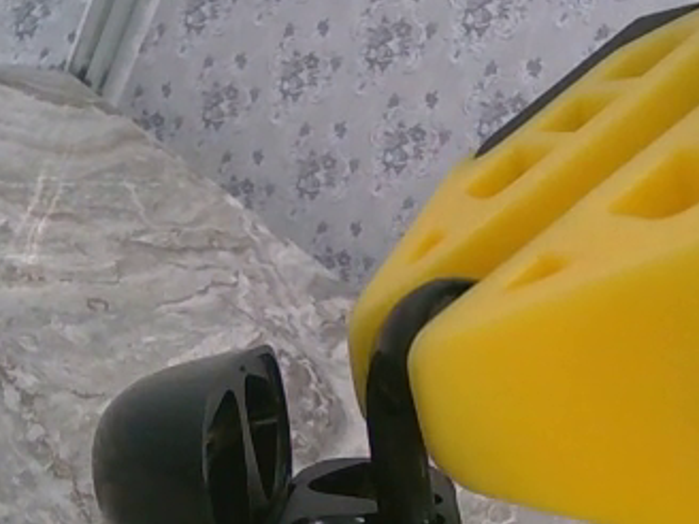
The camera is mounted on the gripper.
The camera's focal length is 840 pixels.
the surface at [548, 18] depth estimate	65 centimeters
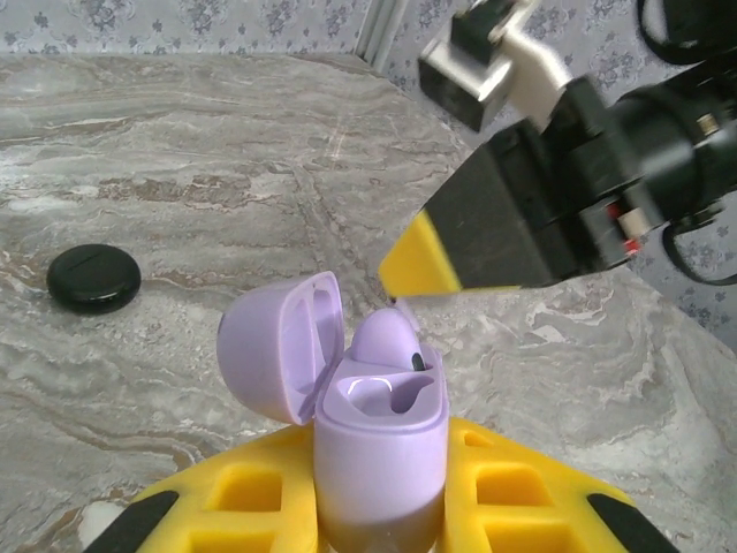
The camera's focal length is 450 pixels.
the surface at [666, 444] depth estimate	38 centimeters
